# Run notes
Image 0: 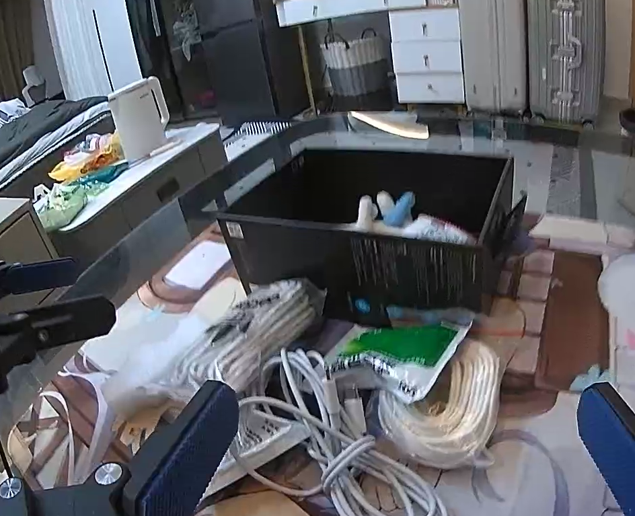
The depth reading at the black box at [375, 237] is 8.6 inches.
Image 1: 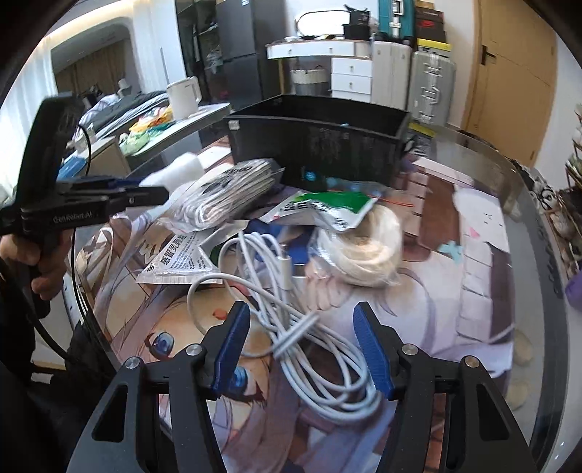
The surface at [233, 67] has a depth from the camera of 66.1 inches.
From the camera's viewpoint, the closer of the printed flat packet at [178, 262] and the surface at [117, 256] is the printed flat packet at [178, 262].
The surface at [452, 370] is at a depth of 2.4 inches.
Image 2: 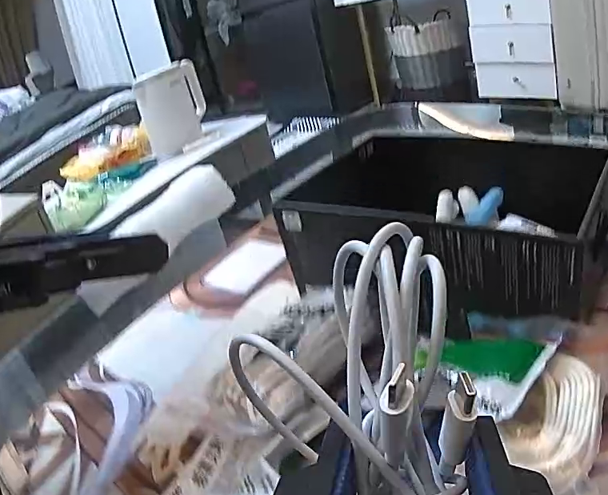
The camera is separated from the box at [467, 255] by 8.6 inches.
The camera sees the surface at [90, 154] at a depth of 53.0 inches.
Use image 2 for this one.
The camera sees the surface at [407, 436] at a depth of 4.2 inches.
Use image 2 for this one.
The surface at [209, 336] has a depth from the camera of 12.7 inches.
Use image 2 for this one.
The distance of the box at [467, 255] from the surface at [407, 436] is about 5.1 inches.
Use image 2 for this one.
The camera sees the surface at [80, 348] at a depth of 14.4 inches.
